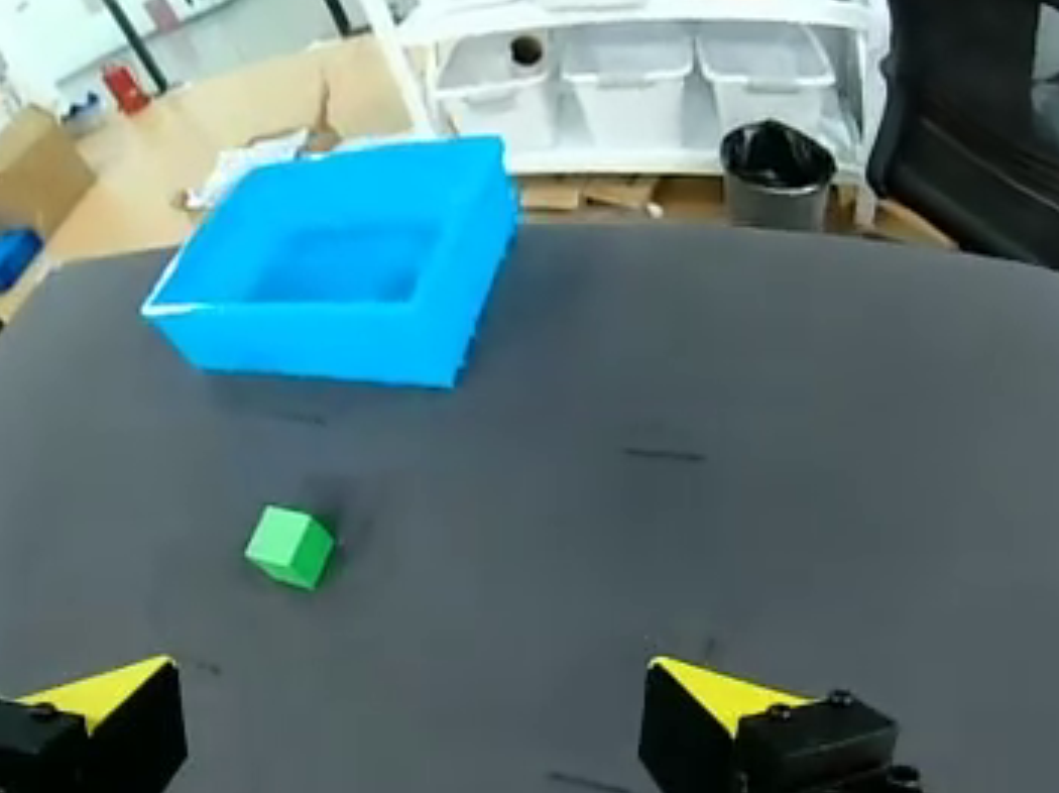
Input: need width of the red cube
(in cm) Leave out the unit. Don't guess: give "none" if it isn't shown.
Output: none
